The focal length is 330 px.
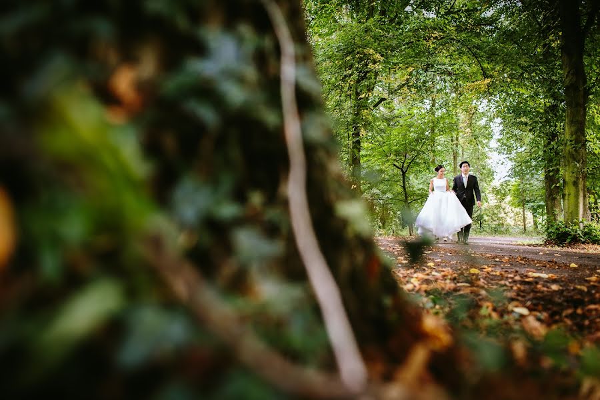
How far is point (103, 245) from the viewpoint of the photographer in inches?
24.2

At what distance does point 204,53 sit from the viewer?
0.89 metres

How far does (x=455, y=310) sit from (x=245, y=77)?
199 cm

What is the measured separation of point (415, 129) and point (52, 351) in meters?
12.8

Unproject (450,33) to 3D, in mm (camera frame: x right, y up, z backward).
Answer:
(4473, 4969, -9781)

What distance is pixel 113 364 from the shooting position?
1.85 ft

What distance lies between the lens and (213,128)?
853 millimetres

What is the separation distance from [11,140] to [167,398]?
0.52m

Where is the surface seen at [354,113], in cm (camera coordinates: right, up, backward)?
(173, 275, -1046)

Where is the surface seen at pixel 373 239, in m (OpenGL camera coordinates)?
(0.30, -0.16, -1.35)

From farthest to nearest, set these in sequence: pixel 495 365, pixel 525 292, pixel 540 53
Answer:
1. pixel 540 53
2. pixel 525 292
3. pixel 495 365

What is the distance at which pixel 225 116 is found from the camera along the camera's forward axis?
89 cm

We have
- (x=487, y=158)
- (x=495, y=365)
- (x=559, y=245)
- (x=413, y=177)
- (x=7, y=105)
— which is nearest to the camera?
(x=7, y=105)

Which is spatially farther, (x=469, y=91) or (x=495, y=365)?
(x=469, y=91)

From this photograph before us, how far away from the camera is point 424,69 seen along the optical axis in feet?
33.7

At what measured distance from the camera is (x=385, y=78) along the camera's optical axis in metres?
9.79

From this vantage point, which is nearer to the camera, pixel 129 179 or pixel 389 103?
pixel 129 179

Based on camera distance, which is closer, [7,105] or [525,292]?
[7,105]

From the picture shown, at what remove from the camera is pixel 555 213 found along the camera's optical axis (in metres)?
12.9

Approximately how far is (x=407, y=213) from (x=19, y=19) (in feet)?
6.24

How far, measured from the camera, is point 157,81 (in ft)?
2.68

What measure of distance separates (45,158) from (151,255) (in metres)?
0.25

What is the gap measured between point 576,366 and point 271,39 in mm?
1869
